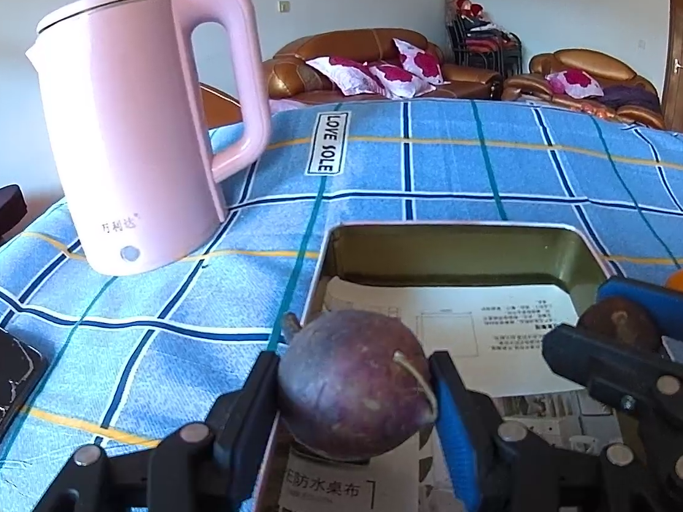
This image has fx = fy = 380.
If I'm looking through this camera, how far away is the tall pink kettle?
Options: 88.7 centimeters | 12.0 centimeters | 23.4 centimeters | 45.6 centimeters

23.4 centimeters

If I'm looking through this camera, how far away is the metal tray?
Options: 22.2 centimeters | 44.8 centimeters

22.2 centimeters

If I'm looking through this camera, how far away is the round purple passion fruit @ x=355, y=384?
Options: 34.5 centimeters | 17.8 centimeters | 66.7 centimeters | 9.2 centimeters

9.2 centimeters

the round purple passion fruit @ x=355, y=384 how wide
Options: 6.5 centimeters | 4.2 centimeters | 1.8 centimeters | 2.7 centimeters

4.2 centimeters

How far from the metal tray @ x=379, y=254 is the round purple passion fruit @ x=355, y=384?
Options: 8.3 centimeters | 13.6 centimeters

13.6 centimeters

